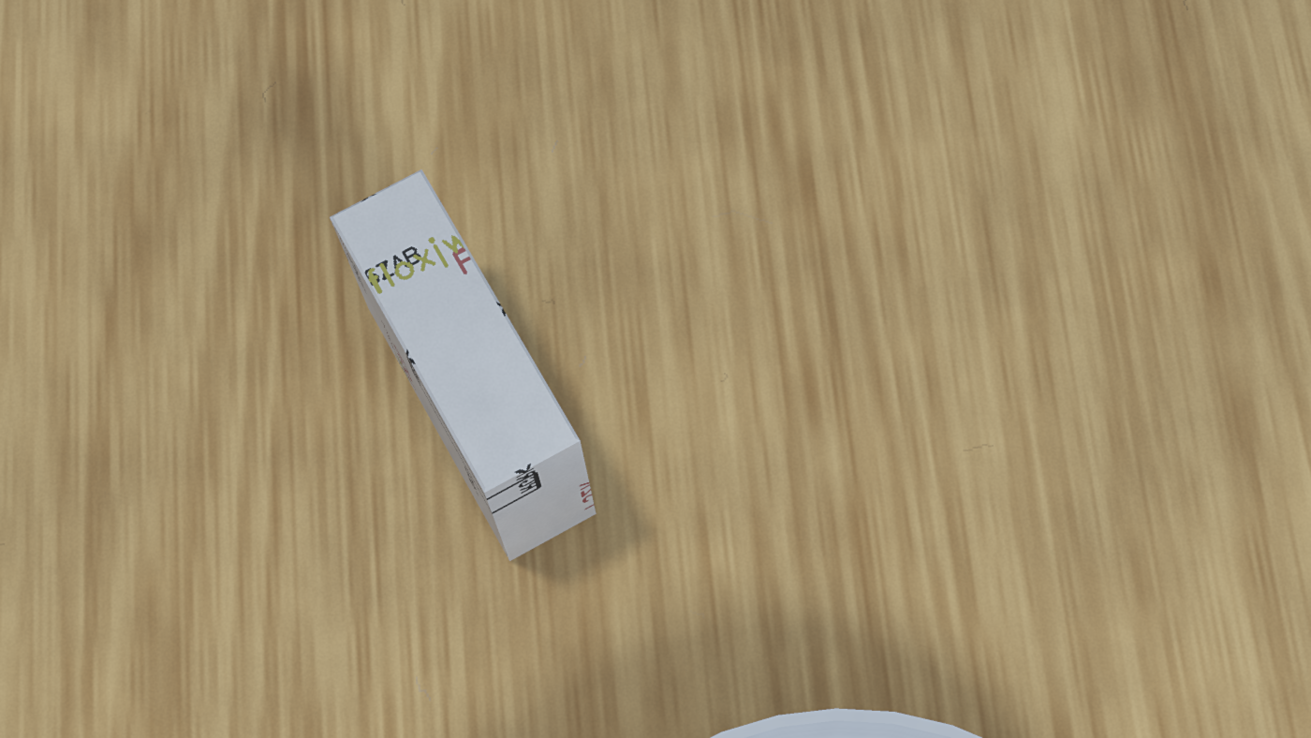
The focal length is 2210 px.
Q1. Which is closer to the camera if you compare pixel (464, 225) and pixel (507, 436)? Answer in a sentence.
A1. Looking at pixel (464, 225) and pixel (507, 436), what sits nearer the lens is pixel (507, 436).

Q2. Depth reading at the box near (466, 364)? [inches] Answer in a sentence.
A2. Seen from the camera, the box near (466, 364) lies at a depth of 22.3 inches.

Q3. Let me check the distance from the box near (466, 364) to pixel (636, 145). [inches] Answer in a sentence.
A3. The 3D distance between the box near (466, 364) and pixel (636, 145) comes to 4.8 inches.

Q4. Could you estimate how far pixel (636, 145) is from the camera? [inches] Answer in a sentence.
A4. Pixel (636, 145) sits 26.0 inches from the camera.

